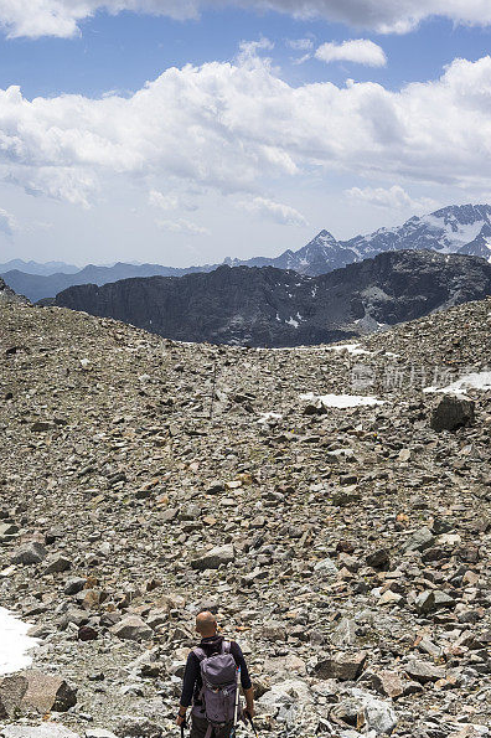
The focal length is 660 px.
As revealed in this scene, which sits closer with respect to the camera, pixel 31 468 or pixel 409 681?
pixel 409 681

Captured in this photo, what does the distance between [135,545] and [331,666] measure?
26.4 ft

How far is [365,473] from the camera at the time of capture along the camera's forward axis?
20.0 metres

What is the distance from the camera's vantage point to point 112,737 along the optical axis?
9830 mm

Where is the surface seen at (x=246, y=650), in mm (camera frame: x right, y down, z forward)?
(9, 5673, 13266)

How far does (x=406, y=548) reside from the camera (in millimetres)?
15929

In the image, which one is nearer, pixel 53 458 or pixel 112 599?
pixel 112 599

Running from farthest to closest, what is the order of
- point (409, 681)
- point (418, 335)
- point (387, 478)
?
point (418, 335) → point (387, 478) → point (409, 681)

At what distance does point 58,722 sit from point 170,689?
6.67ft

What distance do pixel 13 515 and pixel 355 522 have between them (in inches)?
439

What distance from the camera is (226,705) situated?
8.46 metres

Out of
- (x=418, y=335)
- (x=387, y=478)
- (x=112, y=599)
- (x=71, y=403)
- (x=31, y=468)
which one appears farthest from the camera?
(x=418, y=335)

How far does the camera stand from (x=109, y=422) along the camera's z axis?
86.1 ft

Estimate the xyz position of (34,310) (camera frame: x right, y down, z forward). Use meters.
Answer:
(-13.30, -3.65, 41.09)

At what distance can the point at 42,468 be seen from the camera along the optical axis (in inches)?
933

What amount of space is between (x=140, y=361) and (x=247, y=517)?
605 inches

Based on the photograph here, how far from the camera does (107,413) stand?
1062 inches

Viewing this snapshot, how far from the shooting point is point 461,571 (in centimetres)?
1462

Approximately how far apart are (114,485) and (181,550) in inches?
186

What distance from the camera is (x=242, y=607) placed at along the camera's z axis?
15087 mm

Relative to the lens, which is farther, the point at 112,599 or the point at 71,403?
the point at 71,403

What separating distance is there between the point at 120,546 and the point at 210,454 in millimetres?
5291

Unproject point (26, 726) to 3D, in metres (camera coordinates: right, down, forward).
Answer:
(-3.34, 5.45, 9.88)
